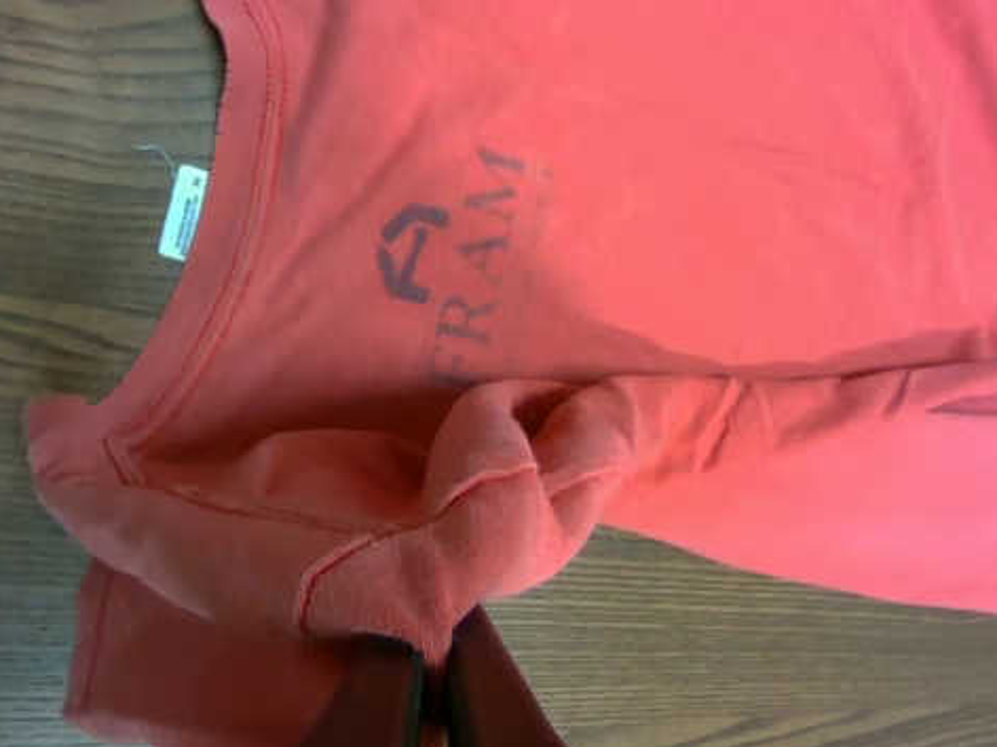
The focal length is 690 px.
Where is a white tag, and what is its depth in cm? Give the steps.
Pixel: (193, 178)
Opposite edges: (172, 258), (195, 166)
Apparent span = √((195 - 172)² + (258 - 166)²) = 95 px
Physical span ≈ 3.3 cm
Depth = focal length · physical span / apparent span = 690 · 3.3 / 95 = 24.0 cm
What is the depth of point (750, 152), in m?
0.308
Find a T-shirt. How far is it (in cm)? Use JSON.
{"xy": [649, 273], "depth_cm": 29.6}
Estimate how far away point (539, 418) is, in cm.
27.2
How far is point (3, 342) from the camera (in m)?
0.224
